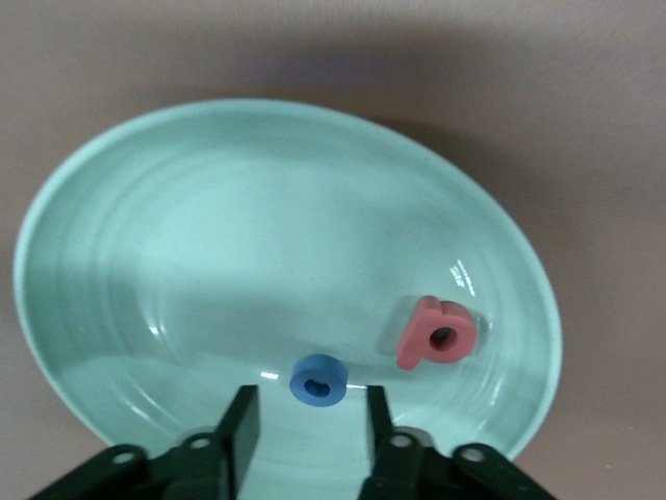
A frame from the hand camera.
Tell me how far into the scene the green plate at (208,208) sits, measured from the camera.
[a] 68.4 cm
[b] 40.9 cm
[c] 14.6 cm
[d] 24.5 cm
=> [c] 14.6 cm
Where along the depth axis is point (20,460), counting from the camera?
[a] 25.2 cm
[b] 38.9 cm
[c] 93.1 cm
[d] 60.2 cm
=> [a] 25.2 cm
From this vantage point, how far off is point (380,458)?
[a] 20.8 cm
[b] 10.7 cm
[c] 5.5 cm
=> [b] 10.7 cm
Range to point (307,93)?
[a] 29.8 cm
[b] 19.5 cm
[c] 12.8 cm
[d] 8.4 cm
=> [c] 12.8 cm
